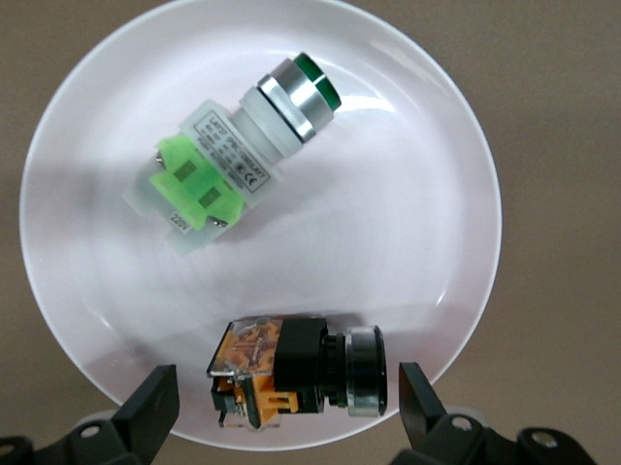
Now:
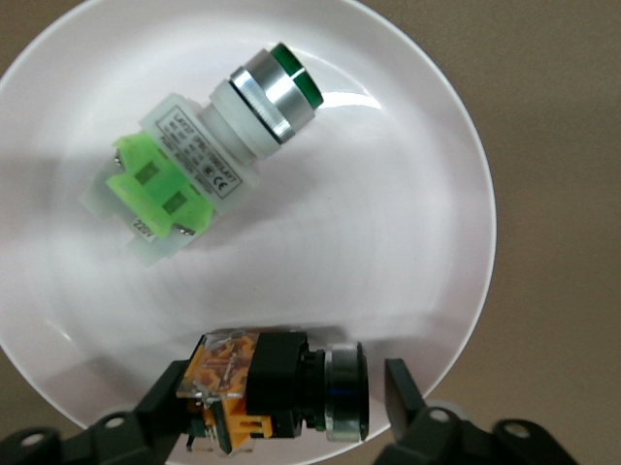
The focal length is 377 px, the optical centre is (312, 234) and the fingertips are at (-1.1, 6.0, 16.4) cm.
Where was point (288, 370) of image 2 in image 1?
[312, 350]
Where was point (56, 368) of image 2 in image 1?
[98, 353]
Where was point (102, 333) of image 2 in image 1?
[139, 321]
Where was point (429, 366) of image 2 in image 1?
[439, 352]
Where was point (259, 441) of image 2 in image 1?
[286, 416]
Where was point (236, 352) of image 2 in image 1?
[262, 336]
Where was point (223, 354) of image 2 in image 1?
[250, 338]
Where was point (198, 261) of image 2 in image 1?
[227, 252]
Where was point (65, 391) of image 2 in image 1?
[106, 374]
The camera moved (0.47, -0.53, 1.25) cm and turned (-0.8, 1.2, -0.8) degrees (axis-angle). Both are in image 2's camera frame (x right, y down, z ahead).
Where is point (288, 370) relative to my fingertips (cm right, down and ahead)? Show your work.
Same point in image 1: (312, 350)
Lens distortion: small
With the camera's turn undone = (312, 350) rotated by (0.8, -1.2, 0.8) degrees = (303, 344)
Shift in y = 344 - 370 = -26 px
Pixels from centre = 344 - 234 = 110 px
Depth = (focal length * move down - pixels from centre * move ahead) / shift = (377 * (-0.53) - 110 * 1.25) / (-26) = (-199.81 - 137.5) / (-26) = -337.31 / (-26) = 13.0 cm
Right of the camera = (x - centre x) * depth / focal length = (288 - 312) * 13.0 / 377 = -0.8 cm
Down from the camera = (y - centre y) * depth / focal length = (370 - 234) * 13.0 / 377 = 4.7 cm
From the fingertips = (right, down, depth) - fingertips = (-0.8, 4.7, 13.0) - (-1.1, 6.0, 16.4) = (0.3, -1.3, -3.4) cm
If I closed now, would that point be between the fingertips? maybe
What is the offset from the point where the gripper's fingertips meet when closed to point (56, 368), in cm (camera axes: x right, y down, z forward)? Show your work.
Same point in image 1: (98, 353)
Lens distortion: small
With the camera's turn undone = (98, 353) rotated by (0.8, -1.2, 0.8) degrees = (87, 346)
Shift in x = 87 - 56 = 31 px
Pixels from centre = 87 - 312 = -225 px
Depth = (focal length * move right - pixels from centre * move ahead) / shift = (377 * 0.47 - (-225) * 1.25) / 31 = (177.19 - (-281.25)) / 31 = 458.44 / 31 = 14.8 cm
Right of the camera: about -10.2 cm
Down from the camera: about 5.4 cm
From the fingertips = (right, down, depth) - fingertips = (-10.2, 5.4, 14.8) - (-1.1, 6.0, 16.4) = (-9.1, -0.6, -1.6) cm
If I closed now, would that point be between the fingertips? no
